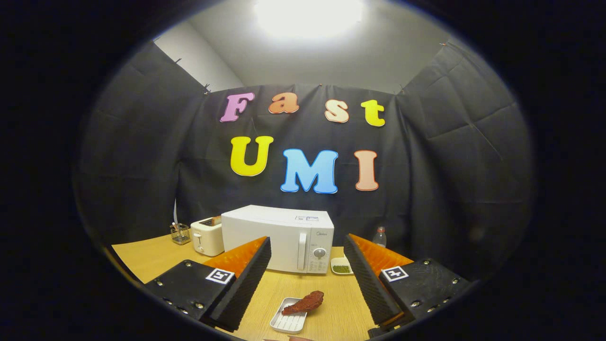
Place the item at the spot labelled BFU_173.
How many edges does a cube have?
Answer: Twelve edges
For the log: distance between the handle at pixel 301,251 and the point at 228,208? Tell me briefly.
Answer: I'd say 0.702 m.
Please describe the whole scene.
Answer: A wooden table holds a white microwave, a toaster and a small white tray with a reddish-brown item on it. Black cloth hangs behind, with colourful letters on it, and two gripper fingers with orange parts reach in from the sides.
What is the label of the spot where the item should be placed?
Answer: BFU_173
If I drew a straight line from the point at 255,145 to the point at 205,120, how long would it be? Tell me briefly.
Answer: Close to 0.609 m.
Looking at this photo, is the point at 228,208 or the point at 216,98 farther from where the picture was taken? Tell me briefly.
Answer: The point at 216,98, by depth.
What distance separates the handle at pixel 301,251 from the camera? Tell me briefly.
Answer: 0.453 m.
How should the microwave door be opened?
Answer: Grip the vertical handle on the front and pull it gently toward you.
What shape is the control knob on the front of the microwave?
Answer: Round
